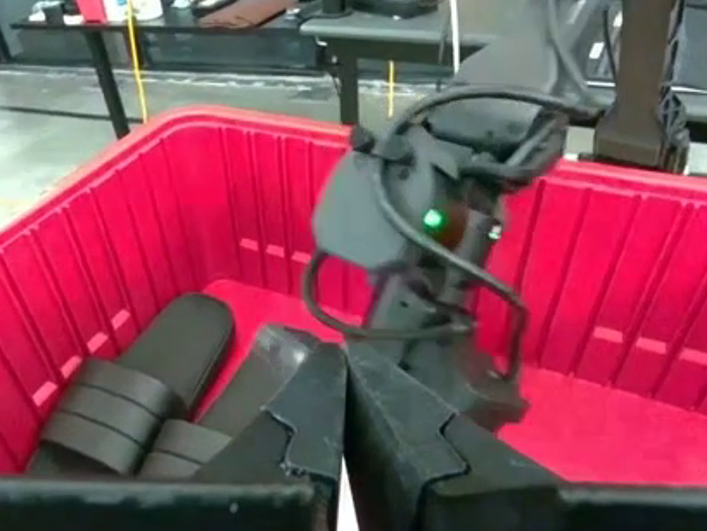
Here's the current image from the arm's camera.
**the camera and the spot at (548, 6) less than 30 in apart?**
Yes

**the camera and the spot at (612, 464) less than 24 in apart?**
Yes

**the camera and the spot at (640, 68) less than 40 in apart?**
Yes

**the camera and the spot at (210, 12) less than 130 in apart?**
Yes

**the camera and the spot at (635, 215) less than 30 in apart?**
Yes

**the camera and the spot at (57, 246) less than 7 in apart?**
No

